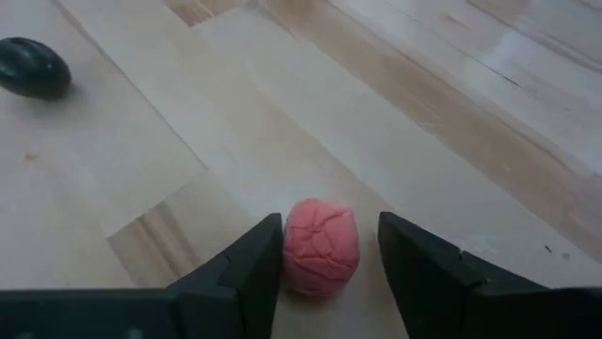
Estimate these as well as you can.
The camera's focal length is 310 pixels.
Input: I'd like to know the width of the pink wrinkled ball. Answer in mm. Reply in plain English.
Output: The physical width of the pink wrinkled ball comes out to 23 millimeters.
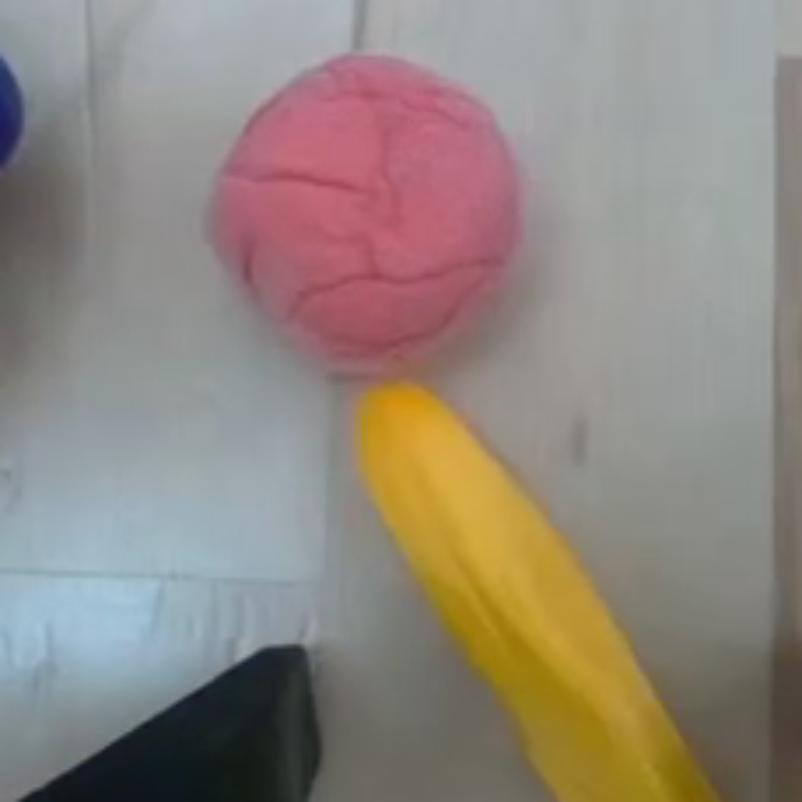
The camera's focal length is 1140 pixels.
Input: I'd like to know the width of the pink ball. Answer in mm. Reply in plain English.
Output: The physical width of the pink ball comes out to 25 millimeters.
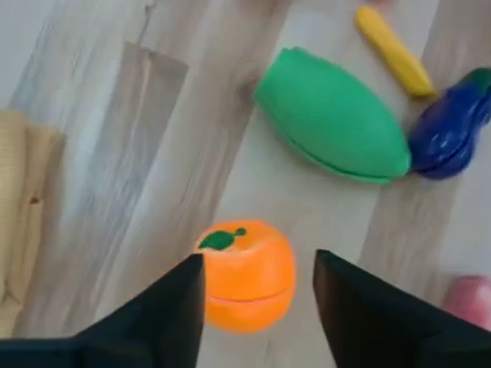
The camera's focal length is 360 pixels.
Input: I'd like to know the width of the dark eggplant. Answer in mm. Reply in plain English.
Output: The physical width of the dark eggplant comes out to 29 millimeters.
